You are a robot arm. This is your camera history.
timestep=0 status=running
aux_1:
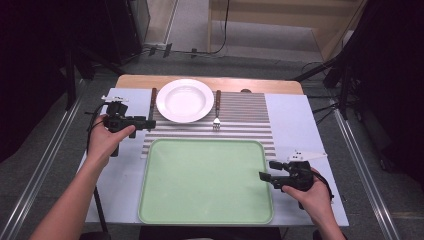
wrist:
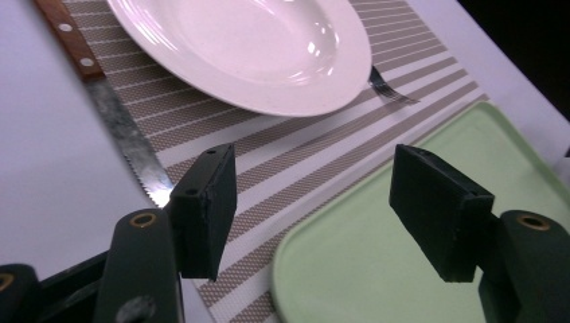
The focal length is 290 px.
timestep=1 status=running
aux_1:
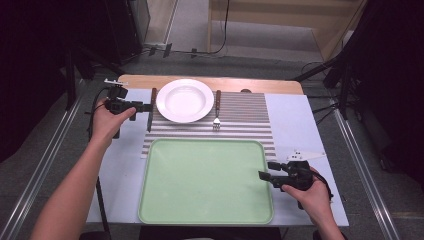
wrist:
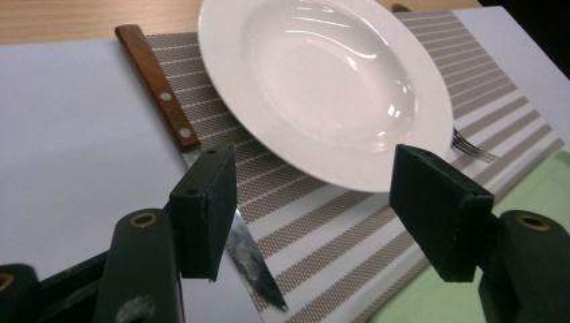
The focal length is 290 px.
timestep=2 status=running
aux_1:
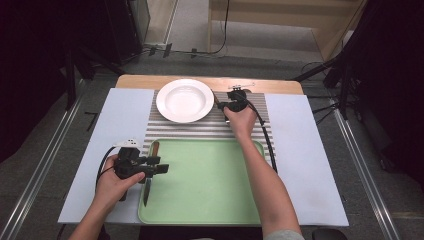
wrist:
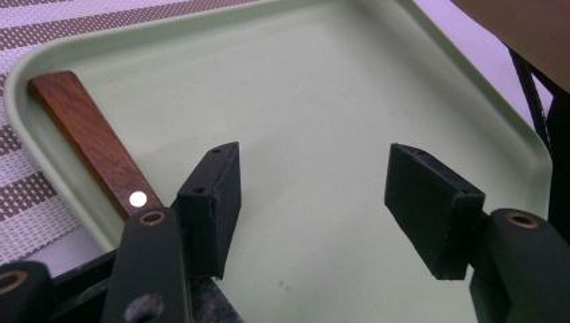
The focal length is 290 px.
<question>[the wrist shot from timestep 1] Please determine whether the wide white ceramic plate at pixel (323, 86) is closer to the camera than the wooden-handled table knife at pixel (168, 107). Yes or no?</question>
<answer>No</answer>
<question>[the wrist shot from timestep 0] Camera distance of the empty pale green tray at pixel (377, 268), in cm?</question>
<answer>19.9</answer>
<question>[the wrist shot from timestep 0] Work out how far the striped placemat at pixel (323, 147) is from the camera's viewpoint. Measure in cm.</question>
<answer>23.5</answer>
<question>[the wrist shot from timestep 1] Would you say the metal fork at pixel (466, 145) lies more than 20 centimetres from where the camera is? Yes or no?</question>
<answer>Yes</answer>
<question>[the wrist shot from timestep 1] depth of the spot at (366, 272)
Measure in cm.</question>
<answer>19.2</answer>
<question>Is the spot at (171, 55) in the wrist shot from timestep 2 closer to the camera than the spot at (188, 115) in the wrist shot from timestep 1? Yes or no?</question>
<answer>Yes</answer>
